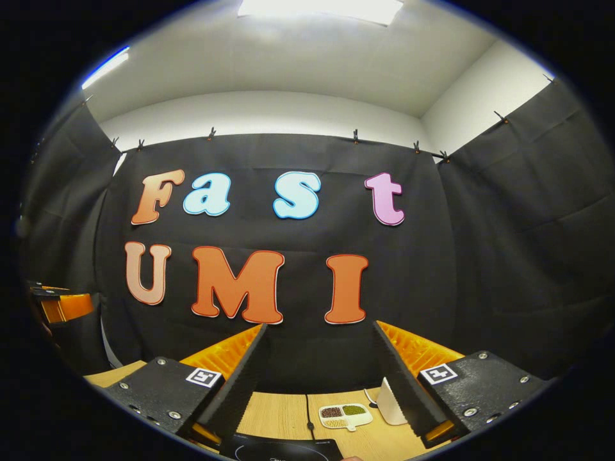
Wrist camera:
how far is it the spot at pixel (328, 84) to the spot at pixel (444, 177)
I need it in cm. 153.5 centimeters
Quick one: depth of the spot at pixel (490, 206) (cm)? 58.6 centimeters
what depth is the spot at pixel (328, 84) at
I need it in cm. 149.6 centimeters
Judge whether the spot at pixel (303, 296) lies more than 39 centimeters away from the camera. Yep
